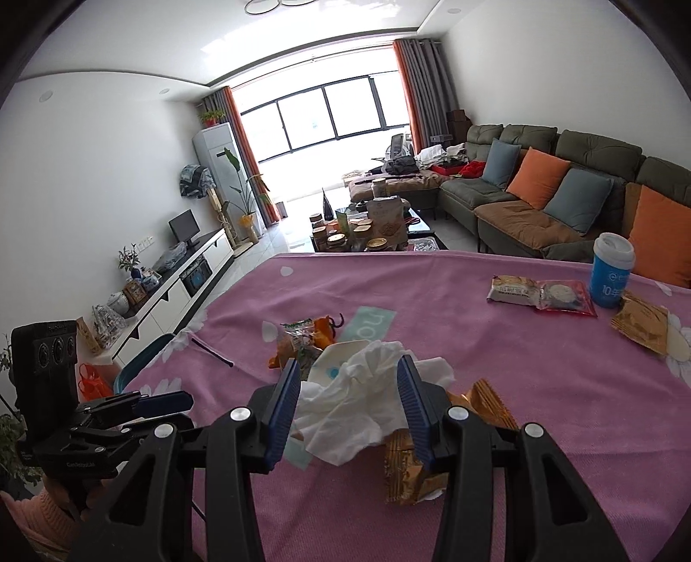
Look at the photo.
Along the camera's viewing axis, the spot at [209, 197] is 2.804 metres out.
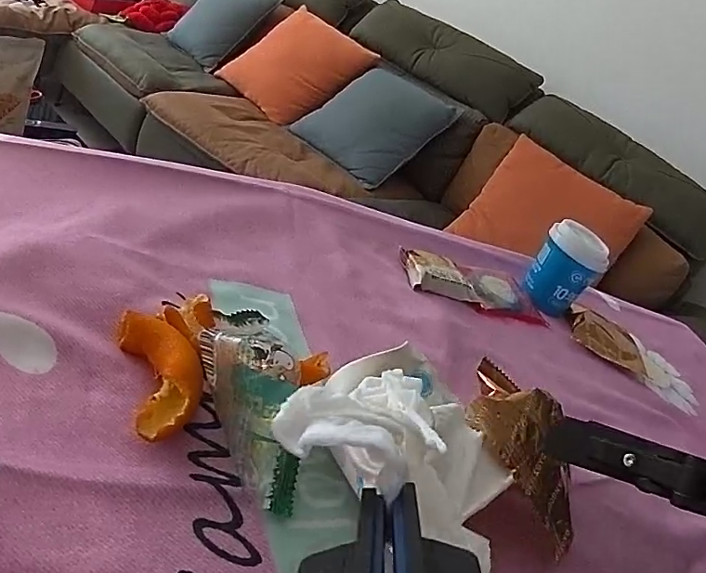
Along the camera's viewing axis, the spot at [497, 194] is 1.425 metres out.
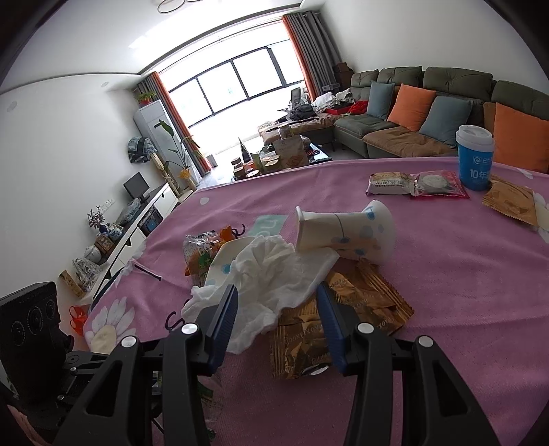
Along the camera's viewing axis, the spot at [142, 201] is 2.278 metres out.
